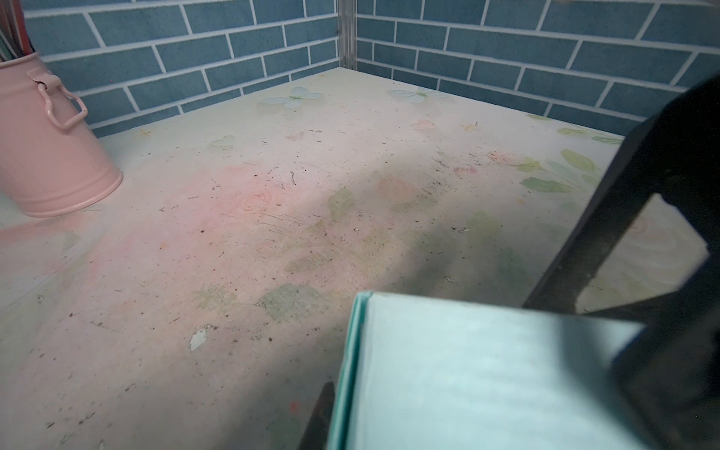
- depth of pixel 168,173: 313 mm
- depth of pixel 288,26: 541 mm
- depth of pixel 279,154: 338 mm
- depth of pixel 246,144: 359 mm
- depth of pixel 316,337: 169 mm
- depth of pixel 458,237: 229 mm
